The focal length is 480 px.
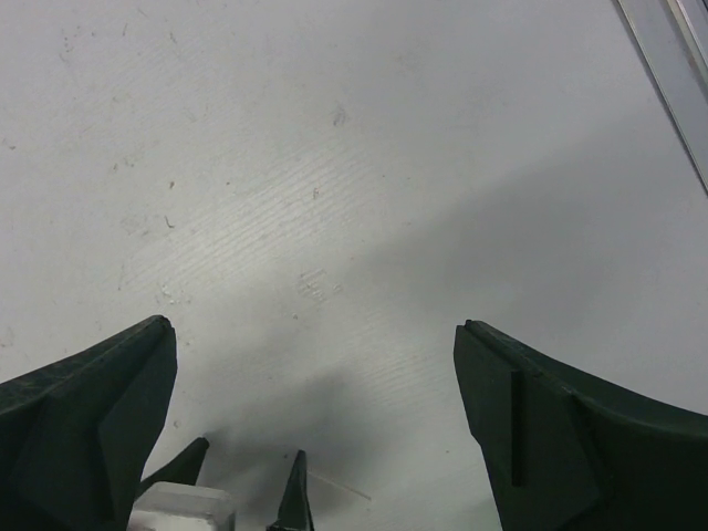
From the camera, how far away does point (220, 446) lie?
36.7 centimetres

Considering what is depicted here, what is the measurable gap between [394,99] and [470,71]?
52 mm

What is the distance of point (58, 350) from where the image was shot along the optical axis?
0.368 meters

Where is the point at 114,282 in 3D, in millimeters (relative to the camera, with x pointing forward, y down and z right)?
(357, 13, -184)

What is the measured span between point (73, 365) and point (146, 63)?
0.995ft

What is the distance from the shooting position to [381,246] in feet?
1.107

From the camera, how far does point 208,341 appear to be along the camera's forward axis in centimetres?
35.7

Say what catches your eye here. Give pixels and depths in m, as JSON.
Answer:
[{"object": "white block", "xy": [181, 510], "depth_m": 0.196}]

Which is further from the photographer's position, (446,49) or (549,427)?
(446,49)

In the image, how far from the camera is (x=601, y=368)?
0.336 m

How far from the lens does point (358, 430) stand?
0.356 meters

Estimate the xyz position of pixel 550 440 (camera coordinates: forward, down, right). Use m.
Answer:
(0.092, 0.033, 0.036)

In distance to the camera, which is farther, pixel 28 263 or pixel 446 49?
pixel 28 263

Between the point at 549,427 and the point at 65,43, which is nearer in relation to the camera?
the point at 549,427

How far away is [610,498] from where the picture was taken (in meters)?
0.074

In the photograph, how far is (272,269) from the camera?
13.60 inches

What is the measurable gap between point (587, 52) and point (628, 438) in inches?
12.18

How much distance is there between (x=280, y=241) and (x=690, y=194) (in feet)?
0.885
